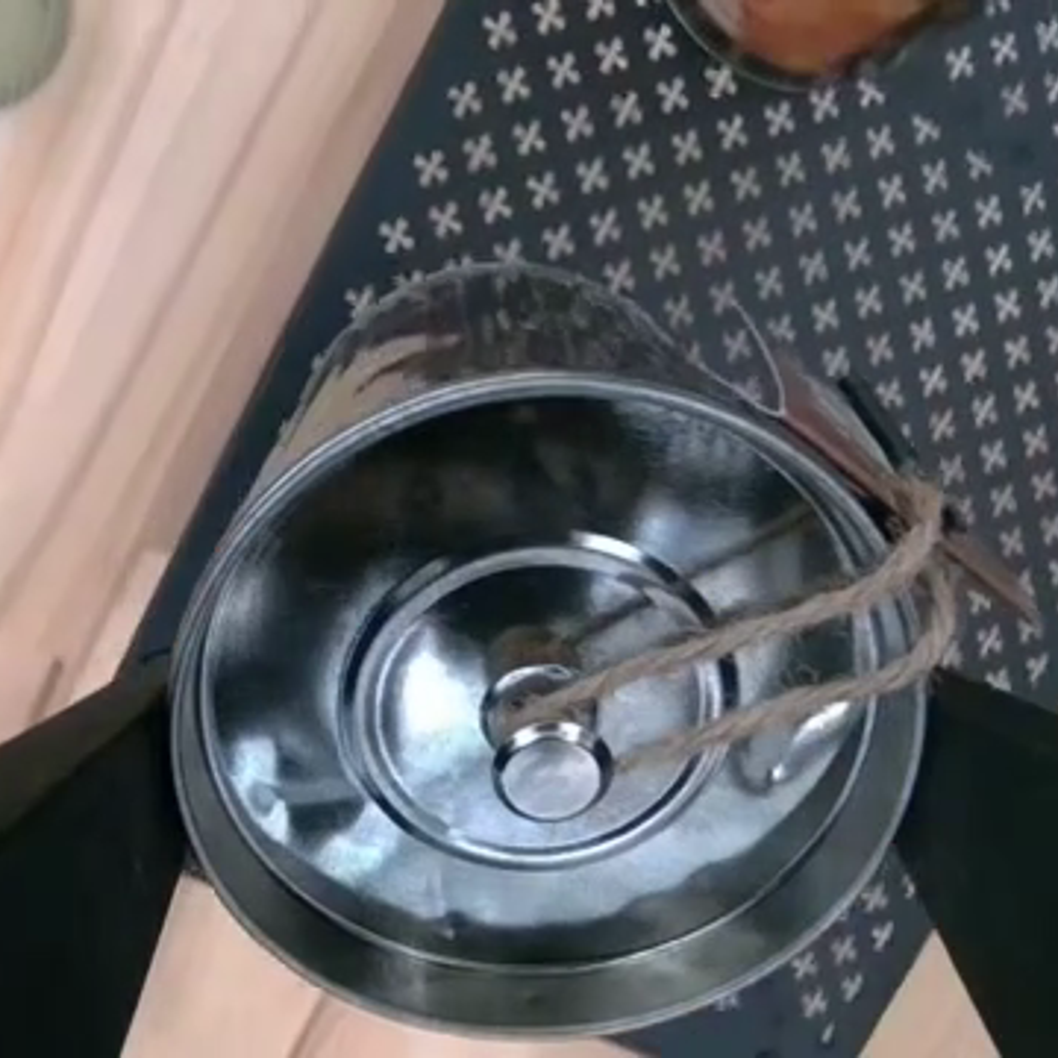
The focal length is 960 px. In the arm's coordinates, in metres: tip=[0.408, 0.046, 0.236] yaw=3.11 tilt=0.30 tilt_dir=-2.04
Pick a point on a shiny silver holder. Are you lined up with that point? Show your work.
Shiny silver holder: pixel (536, 733)
Going straight down, the gripper lands at: (545, 704)
Gap right in the picture: about -0.004 m
Gap up in the picture: about 0.001 m
Picture right, in the arm's axes = (cos(yaw), sin(yaw)) = (cos(3.11), sin(3.11)) = (-1.000, 0.032)
Picture up, in the arm's axes = (-sin(yaw), cos(yaw)) = (-0.032, -1.000)
Move = gap right * picture right + gap up * picture up = -0.004 * (-1.000, 0.032) + 0.001 * (-0.032, -1.000) = (0.004, -0.001) m
Target = tip + move = (0.408, 0.046) + (0.004, -0.001) = (0.412, 0.045) m
Distance to move = sqrt(0.004^2 + (-0.001)^2) = 0.004 m
Lined up (within 0.02 m)? 0.004 < 0.02, so yes
